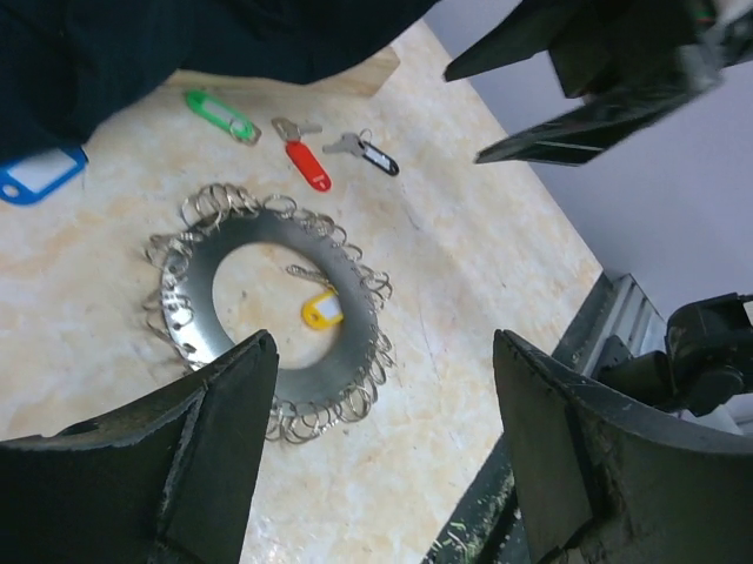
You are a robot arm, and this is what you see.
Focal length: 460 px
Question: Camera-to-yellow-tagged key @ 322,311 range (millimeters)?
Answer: 302

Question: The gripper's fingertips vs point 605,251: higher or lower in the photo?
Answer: lower

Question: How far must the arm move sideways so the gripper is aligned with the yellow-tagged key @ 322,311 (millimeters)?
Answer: 41 left

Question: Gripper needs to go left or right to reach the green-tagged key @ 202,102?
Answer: left

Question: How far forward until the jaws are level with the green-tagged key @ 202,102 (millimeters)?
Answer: 222

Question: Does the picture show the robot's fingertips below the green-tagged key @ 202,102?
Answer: yes

